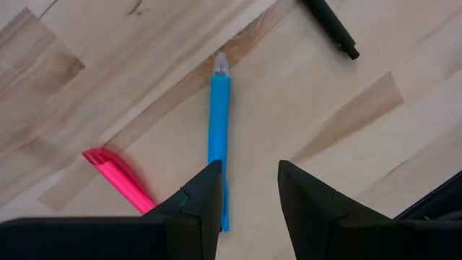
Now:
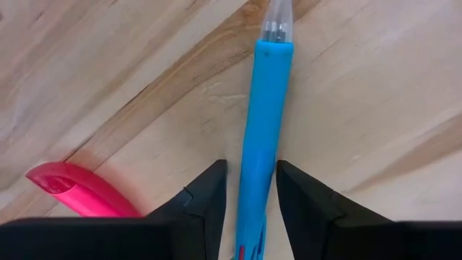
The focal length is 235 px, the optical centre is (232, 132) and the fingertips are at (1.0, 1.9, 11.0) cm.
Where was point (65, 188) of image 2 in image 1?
[102, 162]
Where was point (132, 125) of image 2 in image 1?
[143, 126]
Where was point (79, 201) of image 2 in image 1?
[109, 171]
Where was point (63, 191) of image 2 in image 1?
[101, 164]
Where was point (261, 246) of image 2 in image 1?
[226, 207]
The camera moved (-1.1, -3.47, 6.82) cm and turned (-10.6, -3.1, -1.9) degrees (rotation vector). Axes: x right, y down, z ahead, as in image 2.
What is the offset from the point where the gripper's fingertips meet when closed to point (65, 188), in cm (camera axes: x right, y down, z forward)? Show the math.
Match in image 1: (102, 162)
Lens distortion: small
With the camera's turn undone = (102, 162) rotated by (10.6, 3.1, 1.9) degrees = (119, 114)
Disparity in y = 114 - 188 = -74 px
Pixels from centre = 114 - 132 = -18 px
Depth = (focal length * move down - pixels from centre * move ahead) / disparity = (235 * (-3.47) - (-18) * 6.82) / (-74) = (-815.45 - (-122.76)) / (-74) = -692.69 / (-74) = 9.4 cm
Right of the camera ≈ -6.8 cm
Down from the camera ≈ 2.3 cm
From the fingertips = (right, down, depth) - fingertips = (-6.8, 2.3, 9.4) - (1.0, 1.9, 11.0) = (-7.8, 0.4, -1.6) cm
Would closing now pinch that exact spot? no
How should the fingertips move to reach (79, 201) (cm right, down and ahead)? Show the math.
Match in image 1: (109, 171)
Lens distortion: small
With the camera's turn undone = (109, 171) rotated by (10.6, 3.1, 1.9) degrees = (126, 123)
Disparity in y = 123 - 201 = -78 px
Pixels from centre = 123 - 132 = -9 px
Depth = (focal length * move down - pixels from centre * move ahead) / disparity = (235 * (-3.47) - (-9) * 6.82) / (-78) = (-815.45 - (-61.38)) / (-78) = -754.07 / (-78) = 9.7 cm
Right of the camera = (x - centre x) * depth / focal length = (79 - 232) * 9.7 / 235 = -6.3 cm
Down from the camera = (y - centre y) * depth / focal length = (201 - 132) * 9.7 / 235 = 2.8 cm
From the fingertips = (right, down, depth) - fingertips = (-6.3, 2.8, 9.7) - (1.0, 1.9, 11.0) = (-7.3, 0.9, -1.3) cm
Would closing now pinch that exact spot? no
